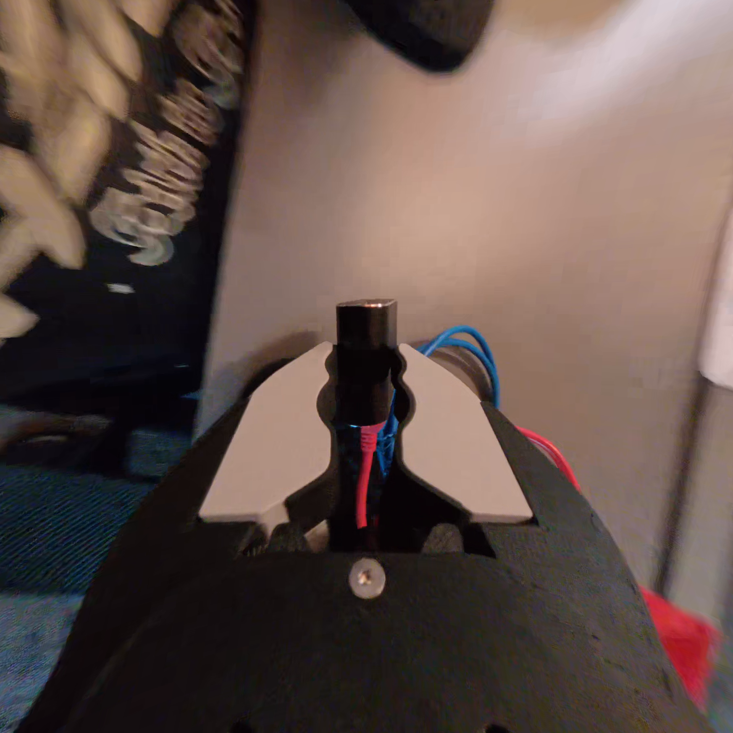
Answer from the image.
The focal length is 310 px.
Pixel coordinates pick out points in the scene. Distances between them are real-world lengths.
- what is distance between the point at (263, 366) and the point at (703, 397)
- 560 millimeters
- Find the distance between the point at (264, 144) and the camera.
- 201 millimeters
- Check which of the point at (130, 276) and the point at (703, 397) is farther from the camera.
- The point at (703, 397)
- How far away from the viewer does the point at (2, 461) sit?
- 210 millimeters
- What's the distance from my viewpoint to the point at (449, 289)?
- 262 millimeters
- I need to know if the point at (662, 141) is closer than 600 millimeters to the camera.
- Yes
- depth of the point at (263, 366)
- 214 millimeters
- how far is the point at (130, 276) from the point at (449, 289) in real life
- 230 millimeters
